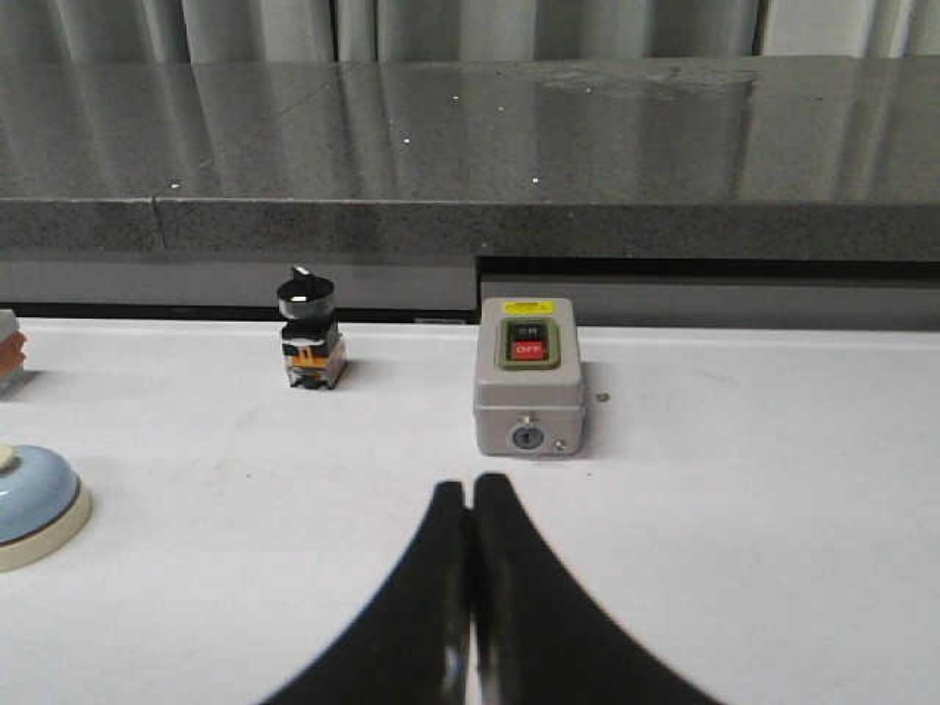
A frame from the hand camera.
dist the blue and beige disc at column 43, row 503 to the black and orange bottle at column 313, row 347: 6 in
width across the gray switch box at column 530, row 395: 2 in
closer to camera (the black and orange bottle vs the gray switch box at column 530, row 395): The gray switch box
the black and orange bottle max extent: 3 in
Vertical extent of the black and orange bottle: 3 in
